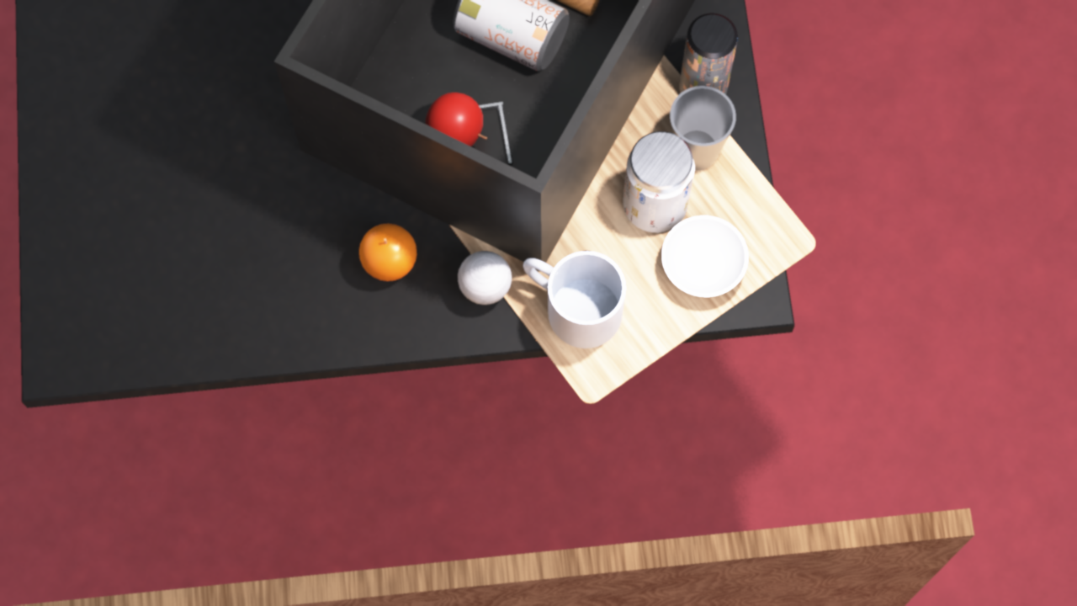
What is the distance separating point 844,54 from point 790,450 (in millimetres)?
627

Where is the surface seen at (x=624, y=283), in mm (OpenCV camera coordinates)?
(89, -20, 1986)

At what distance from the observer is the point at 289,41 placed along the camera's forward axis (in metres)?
1.923

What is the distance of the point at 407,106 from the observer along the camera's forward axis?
2138mm

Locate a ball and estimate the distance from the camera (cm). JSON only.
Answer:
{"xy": [485, 277], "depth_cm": 201.6}

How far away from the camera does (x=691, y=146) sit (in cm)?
203.5

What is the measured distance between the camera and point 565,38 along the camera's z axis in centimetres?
216.4

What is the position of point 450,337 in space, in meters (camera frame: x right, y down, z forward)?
(-0.094, 0.036, 2.056)

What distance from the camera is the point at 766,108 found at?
2.897m

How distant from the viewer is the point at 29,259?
82.15 inches

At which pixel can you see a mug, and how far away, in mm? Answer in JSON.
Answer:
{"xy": [582, 297], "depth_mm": 2063}

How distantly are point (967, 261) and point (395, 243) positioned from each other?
1102 millimetres

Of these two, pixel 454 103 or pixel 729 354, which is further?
pixel 729 354

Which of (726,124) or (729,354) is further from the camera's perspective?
(729,354)

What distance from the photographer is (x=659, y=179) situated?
1.978 metres

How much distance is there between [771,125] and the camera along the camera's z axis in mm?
2887

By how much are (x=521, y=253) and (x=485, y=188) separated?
0.145m

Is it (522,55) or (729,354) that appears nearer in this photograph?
(522,55)

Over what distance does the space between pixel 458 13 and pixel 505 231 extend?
26.2 cm
